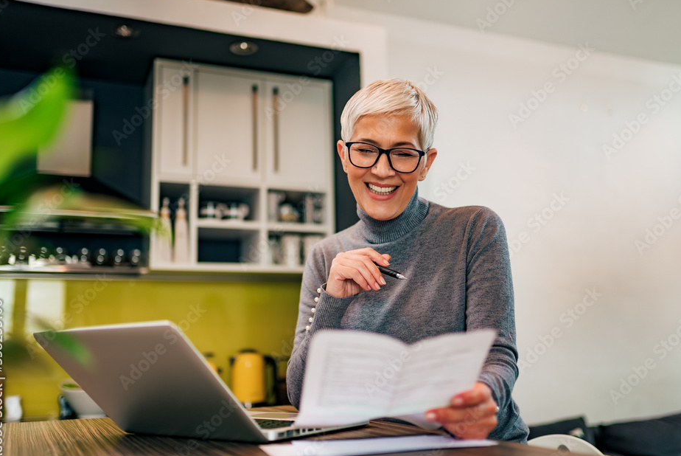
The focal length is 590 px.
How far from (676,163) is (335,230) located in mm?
2623

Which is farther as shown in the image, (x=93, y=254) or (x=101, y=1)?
(x=93, y=254)

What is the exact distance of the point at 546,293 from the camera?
348 cm

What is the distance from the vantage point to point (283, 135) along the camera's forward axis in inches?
115

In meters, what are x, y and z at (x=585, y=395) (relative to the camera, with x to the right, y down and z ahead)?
(1.48, 1.01, 3.53)

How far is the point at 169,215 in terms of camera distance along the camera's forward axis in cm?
276

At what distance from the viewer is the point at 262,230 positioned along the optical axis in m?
2.82

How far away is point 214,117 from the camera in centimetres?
282

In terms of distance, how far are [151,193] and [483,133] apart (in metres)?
1.91

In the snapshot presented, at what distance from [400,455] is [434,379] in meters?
0.11

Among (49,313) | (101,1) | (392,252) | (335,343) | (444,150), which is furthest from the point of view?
(444,150)

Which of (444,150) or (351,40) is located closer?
(351,40)

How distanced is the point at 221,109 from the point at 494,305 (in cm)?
206

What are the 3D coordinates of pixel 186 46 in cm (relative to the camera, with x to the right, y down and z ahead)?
(-69, -81, 264)

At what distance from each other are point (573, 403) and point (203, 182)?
2.50 m

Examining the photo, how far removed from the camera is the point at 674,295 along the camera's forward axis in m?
3.86

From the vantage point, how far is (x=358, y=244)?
1459mm

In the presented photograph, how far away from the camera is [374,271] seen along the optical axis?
103 cm

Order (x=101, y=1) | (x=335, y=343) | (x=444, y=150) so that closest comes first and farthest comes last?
(x=335, y=343) < (x=101, y=1) < (x=444, y=150)

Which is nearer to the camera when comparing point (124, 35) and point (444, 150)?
point (124, 35)

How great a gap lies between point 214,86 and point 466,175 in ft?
4.85

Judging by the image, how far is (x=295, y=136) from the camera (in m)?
2.94

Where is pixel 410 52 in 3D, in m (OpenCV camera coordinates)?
(0.41, -1.01, 3.37)
